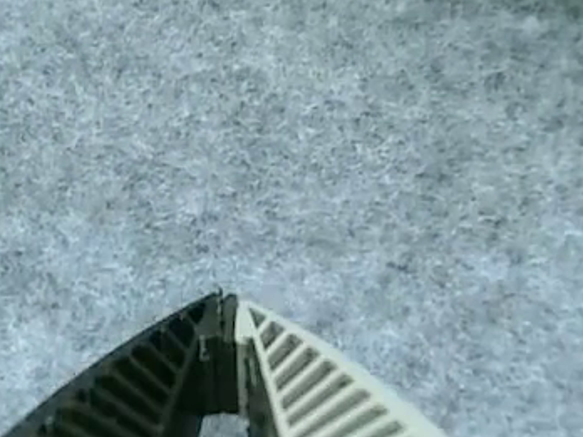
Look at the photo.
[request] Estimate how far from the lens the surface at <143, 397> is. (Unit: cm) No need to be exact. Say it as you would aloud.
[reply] Ten centimetres
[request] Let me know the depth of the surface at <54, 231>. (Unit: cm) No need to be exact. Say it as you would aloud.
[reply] Fourteen centimetres
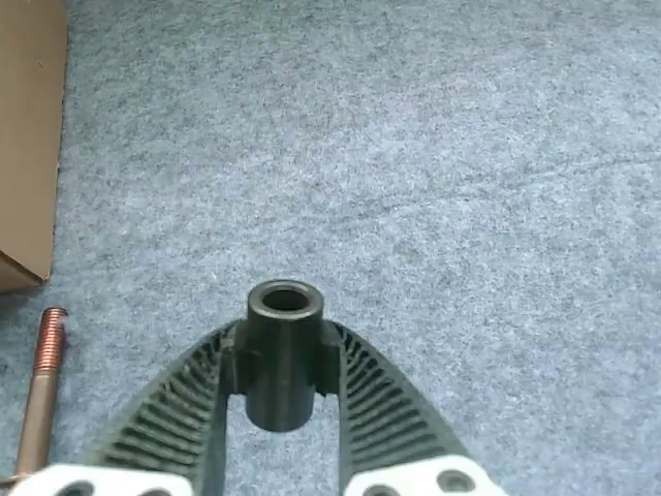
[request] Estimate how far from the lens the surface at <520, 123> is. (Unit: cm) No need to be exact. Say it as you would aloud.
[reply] Twenty-four centimetres
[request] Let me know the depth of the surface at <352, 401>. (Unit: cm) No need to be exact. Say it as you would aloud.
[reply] Ten centimetres
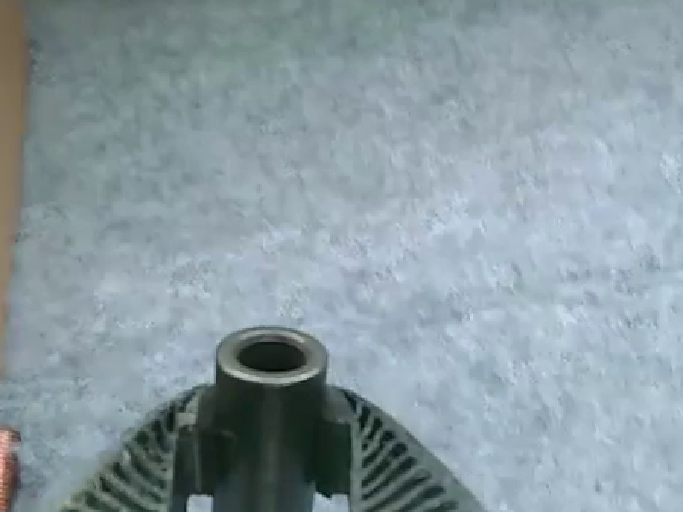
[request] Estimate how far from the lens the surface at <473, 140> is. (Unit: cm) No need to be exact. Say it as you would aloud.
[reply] Twenty-eight centimetres
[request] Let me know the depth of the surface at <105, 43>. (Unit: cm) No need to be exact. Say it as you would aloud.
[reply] Thirty-two centimetres
